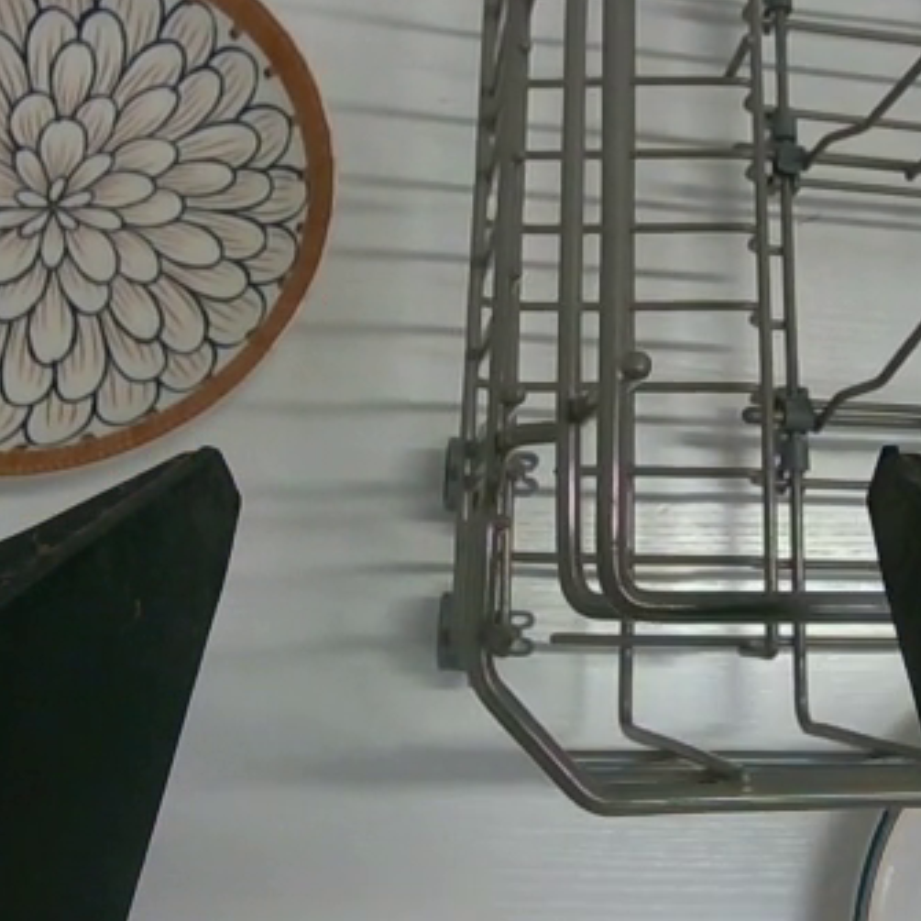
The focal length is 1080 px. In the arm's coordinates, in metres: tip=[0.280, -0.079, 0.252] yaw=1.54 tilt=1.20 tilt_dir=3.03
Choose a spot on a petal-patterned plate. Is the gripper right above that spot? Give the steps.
Petal-patterned plate: pixel (17, 191)
Where the gripper would land: (433, 610)
Error right in the picture ~ -0.156 m
Error up in the picture ~ 0.144 m
Picture right, in the arm's axes = (cos(yaw), sin(yaw)) = (cos(1.54), sin(1.54)) = (0.031, 1.000)
Picture up, in the arm's axes = (-sin(yaw), cos(yaw)) = (-1.000, 0.031)
Move = error right * picture right + error up * picture up = -0.156 * (0.031, 1.000) + 0.144 * (-1.000, 0.031) = (-0.149, -0.152) m
Target = tip + move = (0.280, -0.079) + (-0.149, -0.152) = (0.131, -0.231) m
Distance to move = sqrt((-0.149)**2 + (-0.152)**2) = 0.213 m
Lined up (within 0.02 m)? 0.213 >= 0.02, so no
